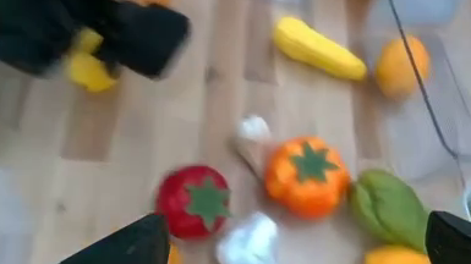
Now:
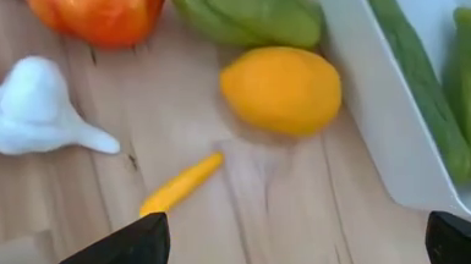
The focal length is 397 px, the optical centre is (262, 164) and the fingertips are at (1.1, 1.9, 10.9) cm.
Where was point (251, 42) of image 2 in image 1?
[391, 240]
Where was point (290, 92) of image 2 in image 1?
out of view
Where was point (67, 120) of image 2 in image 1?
[270, 259]
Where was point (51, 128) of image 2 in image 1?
[263, 262]
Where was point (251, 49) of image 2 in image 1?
[390, 244]
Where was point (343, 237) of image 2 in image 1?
out of view
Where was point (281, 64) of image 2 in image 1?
[414, 262]
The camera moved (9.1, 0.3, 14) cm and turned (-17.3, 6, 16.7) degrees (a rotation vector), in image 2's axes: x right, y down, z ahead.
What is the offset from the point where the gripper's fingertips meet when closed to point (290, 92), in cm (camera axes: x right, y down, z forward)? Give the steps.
In image 1: out of view, so can't triangulate
Depth ≈ 23.7 cm
Right of the camera = (x - centre x) * depth / focal length = (290 - 262) * 23.7 / 397 = 1.7 cm
Down from the camera = (y - centre y) * depth / focal length = (92 - 164) * 23.7 / 397 = -4.3 cm
From the fingertips = (right, down, depth) - fingertips = (1.7, -4.3, 23.7) - (1.1, 1.9, 10.9) = (0.6, -6.2, 12.8) cm
Between the fingers? no
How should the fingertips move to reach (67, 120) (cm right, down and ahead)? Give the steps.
In image 1: (270, 259)
Lens distortion: small
Without the rotation = (270, 259) rotated by (17.3, -6, -16.7) degrees = (238, 139)
Disparity in x = 238 - 67 = 171 px
Pixels from centre = 238 - 262 = -24 px
Depth = (focal length * move right - pixels from centre * move ahead) / disparity = (397 * 9.1 - (-24) * 14) / 171 = (3612.7 - (-336)) / 171 = 3948.7 / 171 = 23.1 cm
Right of the camera = (x - centre x) * depth / focal length = (67 - 262) * 23.1 / 397 = -11.3 cm
Down from the camera = (y - centre y) * depth / focal length = (120 - 164) * 23.1 / 397 = -2.6 cm
From the fingertips = (right, down, depth) - fingertips = (-11.3, -2.6, 23.1) - (1.1, 1.9, 10.9) = (-12.4, -4.5, 12.2) cm
Between the fingers? no
